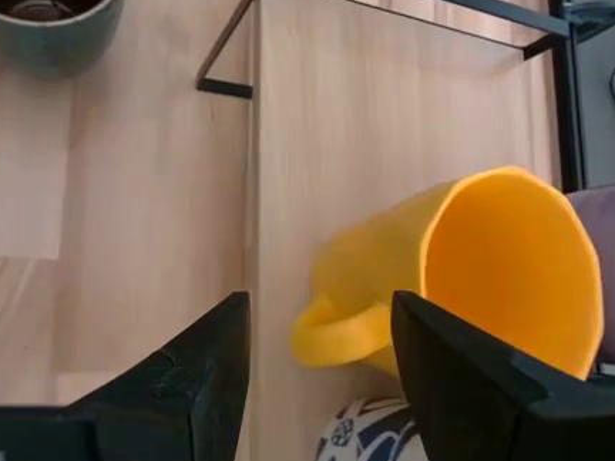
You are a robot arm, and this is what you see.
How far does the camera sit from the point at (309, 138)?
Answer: Approximately 249 millimeters.
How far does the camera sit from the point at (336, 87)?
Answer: Approximately 260 millimeters.
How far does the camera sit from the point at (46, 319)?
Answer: Approximately 310 millimeters.
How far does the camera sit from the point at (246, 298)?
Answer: Approximately 104 millimeters.
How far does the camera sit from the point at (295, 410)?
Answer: Approximately 227 millimeters.
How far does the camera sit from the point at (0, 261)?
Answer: Approximately 302 millimeters.
